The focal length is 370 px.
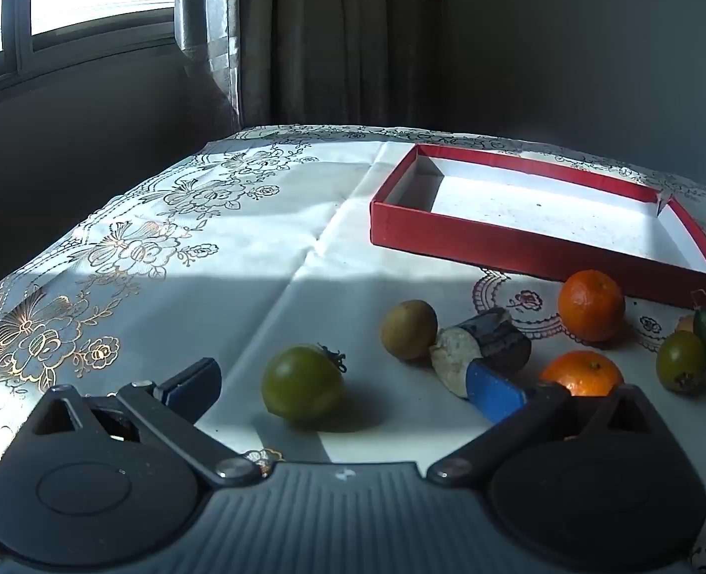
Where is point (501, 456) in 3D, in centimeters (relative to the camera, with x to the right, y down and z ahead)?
(3.0, 3.4, 6.6)

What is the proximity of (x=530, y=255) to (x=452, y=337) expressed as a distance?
0.368ft

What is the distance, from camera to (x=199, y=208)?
337 mm

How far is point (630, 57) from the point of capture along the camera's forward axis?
2.612 ft

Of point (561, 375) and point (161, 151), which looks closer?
point (561, 375)

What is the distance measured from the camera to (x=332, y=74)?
769mm

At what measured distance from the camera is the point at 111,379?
0.167 m

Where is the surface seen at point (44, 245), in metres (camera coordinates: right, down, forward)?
(-0.639, -0.078, 0.571)

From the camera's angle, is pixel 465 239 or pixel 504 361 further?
pixel 465 239

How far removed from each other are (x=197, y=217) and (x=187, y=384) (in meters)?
0.250

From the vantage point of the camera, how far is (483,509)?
0.165 ft

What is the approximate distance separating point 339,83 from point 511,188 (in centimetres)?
61.5

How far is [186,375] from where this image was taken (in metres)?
0.114

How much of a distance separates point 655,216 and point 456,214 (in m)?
0.247

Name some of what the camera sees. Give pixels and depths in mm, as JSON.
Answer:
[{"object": "green tomato", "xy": [303, 389], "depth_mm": 144}]

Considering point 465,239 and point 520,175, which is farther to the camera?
point 520,175

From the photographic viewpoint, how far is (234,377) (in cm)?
17.6

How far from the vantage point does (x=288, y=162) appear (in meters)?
0.455
